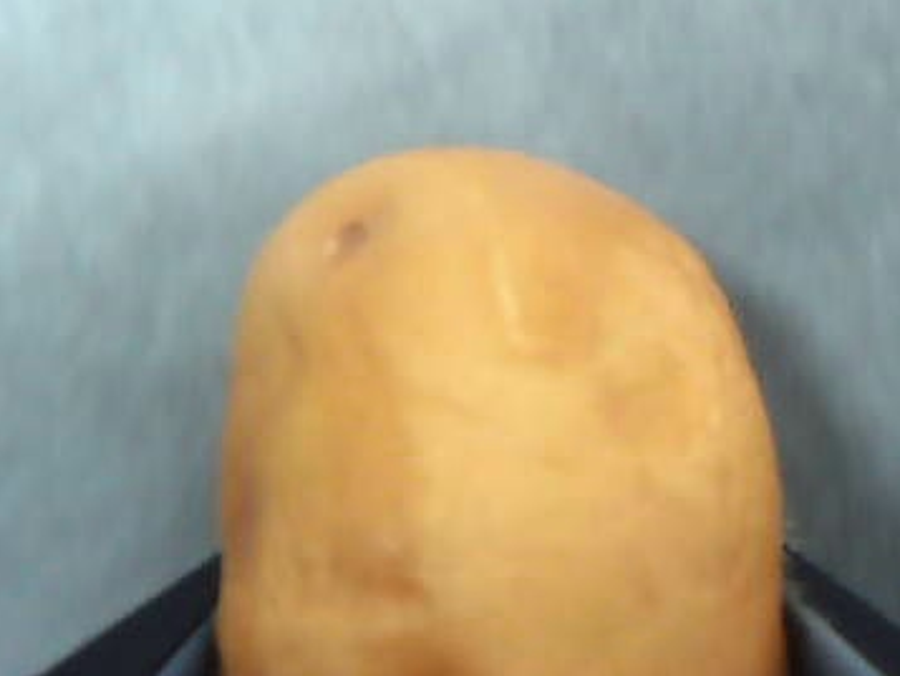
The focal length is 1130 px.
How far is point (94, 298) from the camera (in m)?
0.16
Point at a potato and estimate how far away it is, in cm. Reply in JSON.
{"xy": [500, 505], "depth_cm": 9.3}
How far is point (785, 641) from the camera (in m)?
0.11
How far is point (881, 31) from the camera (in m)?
0.15
